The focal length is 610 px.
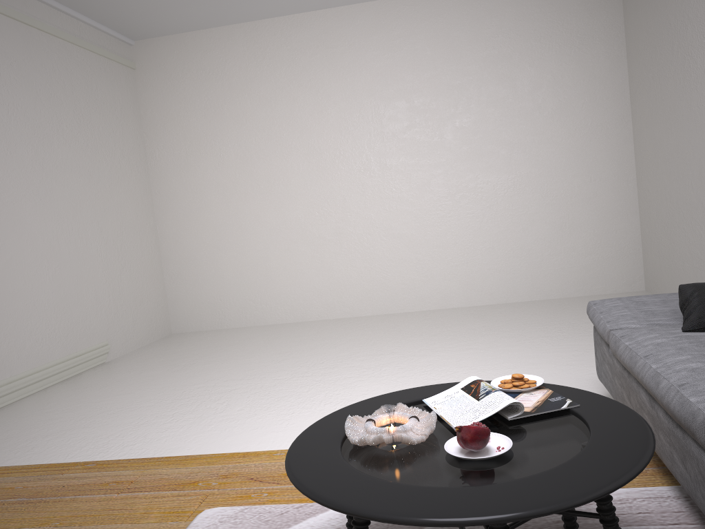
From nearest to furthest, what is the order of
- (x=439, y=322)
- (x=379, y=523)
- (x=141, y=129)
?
(x=379, y=523)
(x=439, y=322)
(x=141, y=129)

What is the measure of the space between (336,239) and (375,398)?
4.56 m

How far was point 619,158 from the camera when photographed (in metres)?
6.02

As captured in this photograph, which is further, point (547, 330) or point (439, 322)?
point (439, 322)

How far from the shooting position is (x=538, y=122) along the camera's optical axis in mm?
6095

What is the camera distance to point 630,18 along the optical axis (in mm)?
5687

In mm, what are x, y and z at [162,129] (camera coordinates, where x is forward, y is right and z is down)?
(6637, -2330, -1479)

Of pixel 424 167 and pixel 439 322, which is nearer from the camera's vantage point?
pixel 439 322

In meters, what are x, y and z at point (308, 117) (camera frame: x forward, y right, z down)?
(6.41, -0.72, -1.55)

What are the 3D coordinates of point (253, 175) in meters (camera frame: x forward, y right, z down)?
(6.54, -1.32, -0.96)

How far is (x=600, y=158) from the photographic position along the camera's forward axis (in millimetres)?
6048

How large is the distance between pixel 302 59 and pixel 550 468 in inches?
226

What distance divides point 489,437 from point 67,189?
4.94 meters

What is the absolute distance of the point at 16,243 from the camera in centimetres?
462

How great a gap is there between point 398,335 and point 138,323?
276 cm

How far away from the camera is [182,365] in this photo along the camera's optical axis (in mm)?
5074

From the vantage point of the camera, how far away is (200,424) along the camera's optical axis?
135 inches

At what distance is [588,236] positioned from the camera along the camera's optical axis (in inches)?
241

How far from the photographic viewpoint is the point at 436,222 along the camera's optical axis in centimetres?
633

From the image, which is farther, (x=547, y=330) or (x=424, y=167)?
(x=424, y=167)

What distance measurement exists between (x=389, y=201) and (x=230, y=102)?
2.00 meters

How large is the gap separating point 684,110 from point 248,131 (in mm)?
4166

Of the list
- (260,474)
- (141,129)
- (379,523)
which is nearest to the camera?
(379,523)
